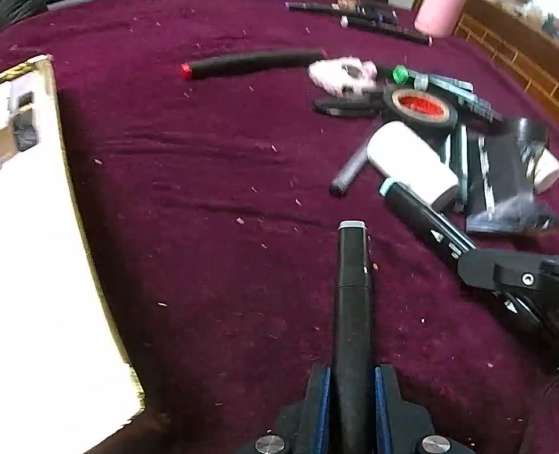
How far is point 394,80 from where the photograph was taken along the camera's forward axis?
0.292 m

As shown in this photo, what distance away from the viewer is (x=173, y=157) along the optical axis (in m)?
0.224

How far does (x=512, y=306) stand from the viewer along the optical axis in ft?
0.501

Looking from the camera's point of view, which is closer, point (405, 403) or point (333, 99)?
point (405, 403)

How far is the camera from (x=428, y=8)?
498mm

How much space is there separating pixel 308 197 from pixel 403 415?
0.487 feet

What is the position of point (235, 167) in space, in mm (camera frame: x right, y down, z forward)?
(-28, -38, 223)

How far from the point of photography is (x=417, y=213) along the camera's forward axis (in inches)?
7.49

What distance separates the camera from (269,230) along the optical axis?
0.630 ft

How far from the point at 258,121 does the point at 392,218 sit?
0.406 feet

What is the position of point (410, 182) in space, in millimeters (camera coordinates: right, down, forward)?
(80, -29, 210)

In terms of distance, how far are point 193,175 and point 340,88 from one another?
153mm

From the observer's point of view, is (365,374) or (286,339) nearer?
(365,374)

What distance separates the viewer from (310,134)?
257 millimetres

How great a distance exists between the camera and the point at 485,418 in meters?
0.129

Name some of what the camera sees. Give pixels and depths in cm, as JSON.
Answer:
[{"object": "grey cap", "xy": [353, 257], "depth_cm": 15.3}, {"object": "table", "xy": [208, 174], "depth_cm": 21.6}, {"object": "pink bottle", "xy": [443, 3], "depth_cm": 47.8}]

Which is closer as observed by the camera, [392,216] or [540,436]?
[540,436]

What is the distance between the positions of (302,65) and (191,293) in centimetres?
26.7
